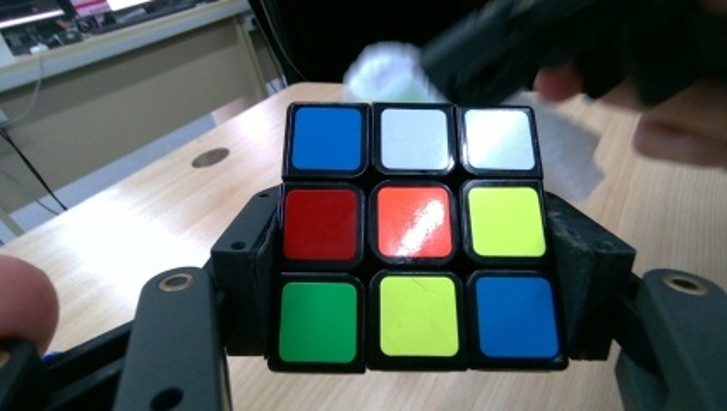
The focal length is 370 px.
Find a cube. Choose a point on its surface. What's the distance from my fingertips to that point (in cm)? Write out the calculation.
Where the fingertips would meet: pixel (396, 212), depth ~ 11.2 cm
Cube: pixel (415, 235), depth ~ 8.3 cm
Ahead = object depth - fingertip depth = 8.3 - 11.2 = -2.9 cm
Right of the fingertips ~ 0.2 cm
Down from the fingertips ~ 0.5 cm
Straight-line distance = sqrt(ahead**2 + right**2 + down**2) = sqrt((-2.9)**2 + 0.2**2 + 0.5**2) = 2.9 cm
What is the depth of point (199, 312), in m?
0.062
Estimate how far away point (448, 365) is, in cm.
7.4
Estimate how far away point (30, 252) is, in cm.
36.9
